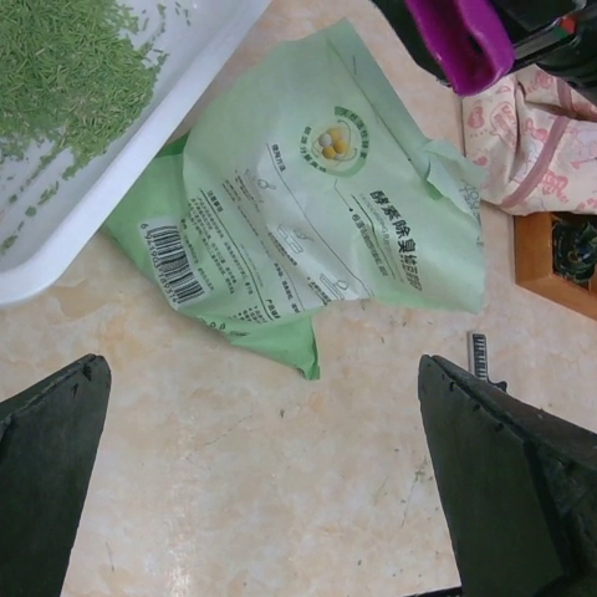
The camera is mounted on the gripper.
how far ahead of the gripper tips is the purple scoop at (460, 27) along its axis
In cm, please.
13.3
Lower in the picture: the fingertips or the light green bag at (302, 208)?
the fingertips
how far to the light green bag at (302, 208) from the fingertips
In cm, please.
22.3
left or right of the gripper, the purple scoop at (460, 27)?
right
